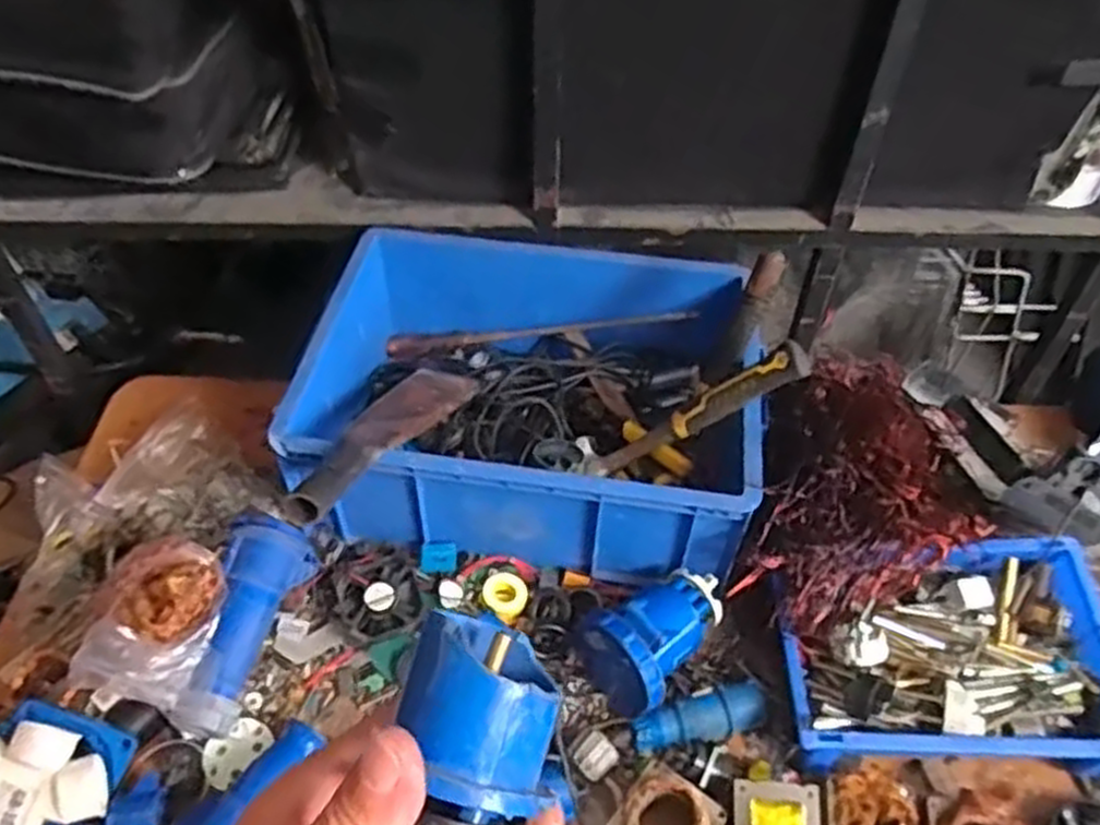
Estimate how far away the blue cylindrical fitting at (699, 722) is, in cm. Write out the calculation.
Edge pixels: (633, 742), (765, 698)
Actual size ≈ 13.4 cm
Size in pixels = sqrt((765 - 633)^2 + (742 - 698)^2) = 139 px
Focal length ≈ 860 px
Distance = focal length * actual size / size in pixels = 860 * 13.4 / 139 = 82.9 cm
